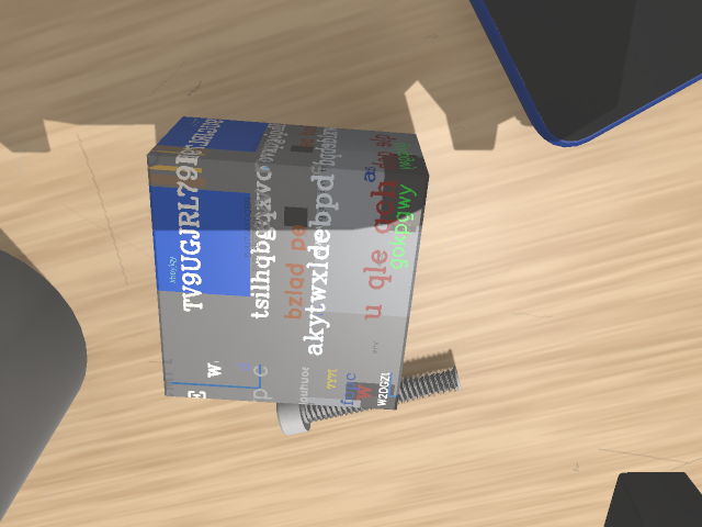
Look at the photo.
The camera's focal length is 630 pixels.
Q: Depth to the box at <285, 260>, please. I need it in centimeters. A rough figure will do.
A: 14 centimeters
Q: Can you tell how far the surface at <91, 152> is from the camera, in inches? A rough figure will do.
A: 6 inches
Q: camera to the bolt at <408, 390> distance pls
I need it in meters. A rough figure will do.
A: 0.19 meters
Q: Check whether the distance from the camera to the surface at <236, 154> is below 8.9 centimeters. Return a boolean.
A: false
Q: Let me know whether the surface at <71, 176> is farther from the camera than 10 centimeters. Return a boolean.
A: true
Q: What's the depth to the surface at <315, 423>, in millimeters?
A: 205 millimeters
